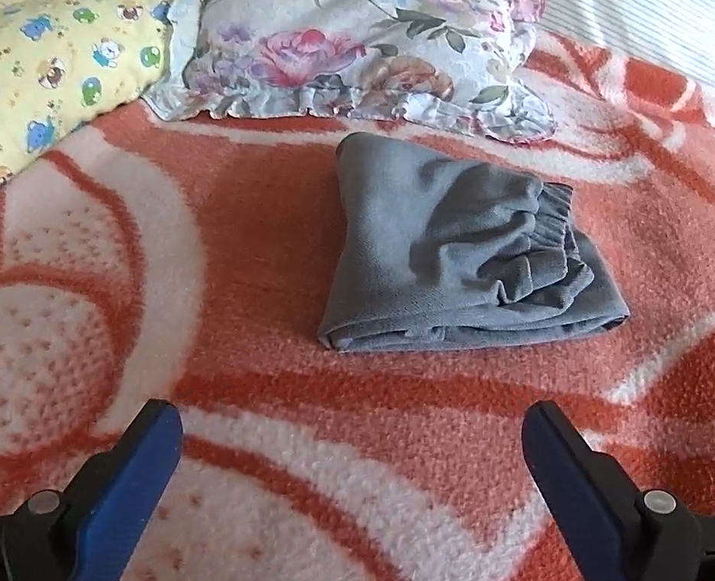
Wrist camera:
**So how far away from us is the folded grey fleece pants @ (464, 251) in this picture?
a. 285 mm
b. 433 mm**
a

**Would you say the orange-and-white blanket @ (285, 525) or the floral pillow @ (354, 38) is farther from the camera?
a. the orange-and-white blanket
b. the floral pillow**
b

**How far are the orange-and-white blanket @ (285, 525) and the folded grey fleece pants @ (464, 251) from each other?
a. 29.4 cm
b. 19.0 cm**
b

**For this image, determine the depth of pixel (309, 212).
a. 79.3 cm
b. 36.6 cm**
b

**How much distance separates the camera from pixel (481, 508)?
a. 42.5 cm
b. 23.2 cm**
b

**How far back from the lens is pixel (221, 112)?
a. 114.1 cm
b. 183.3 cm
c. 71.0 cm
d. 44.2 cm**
d

